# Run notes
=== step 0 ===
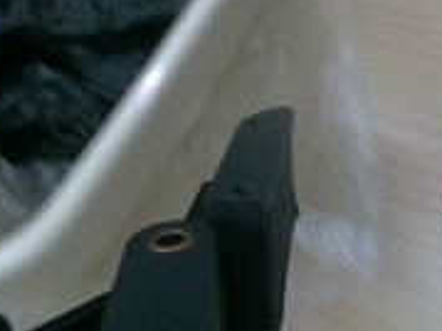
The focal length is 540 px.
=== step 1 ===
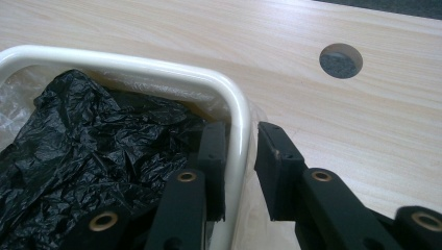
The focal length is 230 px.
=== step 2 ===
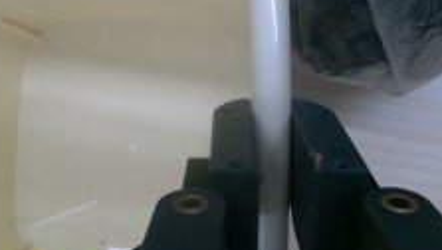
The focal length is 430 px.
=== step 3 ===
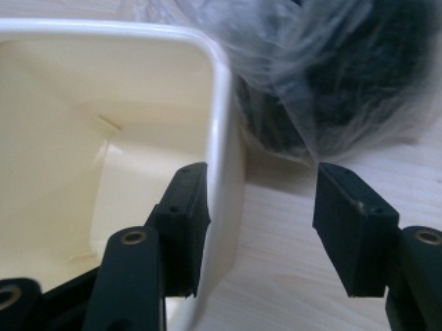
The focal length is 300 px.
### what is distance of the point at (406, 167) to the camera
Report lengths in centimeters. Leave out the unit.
25.5

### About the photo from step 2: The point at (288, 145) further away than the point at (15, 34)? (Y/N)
N

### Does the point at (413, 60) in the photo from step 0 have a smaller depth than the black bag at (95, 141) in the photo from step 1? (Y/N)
N

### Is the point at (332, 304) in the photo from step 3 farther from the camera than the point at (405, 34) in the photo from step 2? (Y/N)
Y

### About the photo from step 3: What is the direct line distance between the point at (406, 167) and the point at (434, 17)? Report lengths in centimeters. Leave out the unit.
13.5

